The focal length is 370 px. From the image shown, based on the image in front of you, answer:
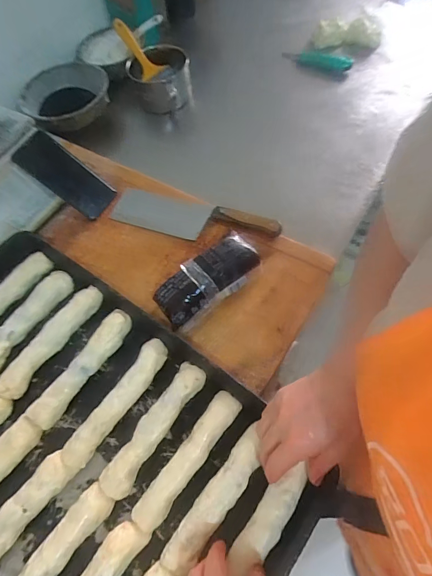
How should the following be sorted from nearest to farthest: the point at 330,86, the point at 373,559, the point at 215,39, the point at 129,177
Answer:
the point at 373,559 < the point at 129,177 < the point at 330,86 < the point at 215,39

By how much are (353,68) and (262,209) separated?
37.5 cm

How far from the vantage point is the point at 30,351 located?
51.7 centimetres

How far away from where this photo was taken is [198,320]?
0.55m

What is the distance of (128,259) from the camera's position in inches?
24.39

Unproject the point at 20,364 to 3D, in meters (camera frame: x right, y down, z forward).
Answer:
(-0.273, 0.106, 0.511)

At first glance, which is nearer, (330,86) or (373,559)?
(373,559)

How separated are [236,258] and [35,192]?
0.37m

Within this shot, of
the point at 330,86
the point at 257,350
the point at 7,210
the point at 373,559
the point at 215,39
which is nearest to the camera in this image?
the point at 373,559

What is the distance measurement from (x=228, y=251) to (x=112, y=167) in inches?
12.58

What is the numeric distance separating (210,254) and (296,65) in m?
0.52

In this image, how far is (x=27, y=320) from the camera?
551 millimetres

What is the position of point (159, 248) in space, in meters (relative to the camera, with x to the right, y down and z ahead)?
(-0.096, -0.066, 0.621)

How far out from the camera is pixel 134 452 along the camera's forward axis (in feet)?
1.46

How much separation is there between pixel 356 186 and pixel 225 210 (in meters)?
0.25

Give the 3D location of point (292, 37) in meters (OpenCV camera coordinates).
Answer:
(0.173, -0.569, 0.832)

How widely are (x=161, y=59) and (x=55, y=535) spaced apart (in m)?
0.83

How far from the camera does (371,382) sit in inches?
10.78

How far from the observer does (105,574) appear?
383 mm

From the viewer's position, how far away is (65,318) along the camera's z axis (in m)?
0.53

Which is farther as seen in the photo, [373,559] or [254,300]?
[254,300]

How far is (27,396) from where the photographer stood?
519mm

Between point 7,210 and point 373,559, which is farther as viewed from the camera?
point 7,210
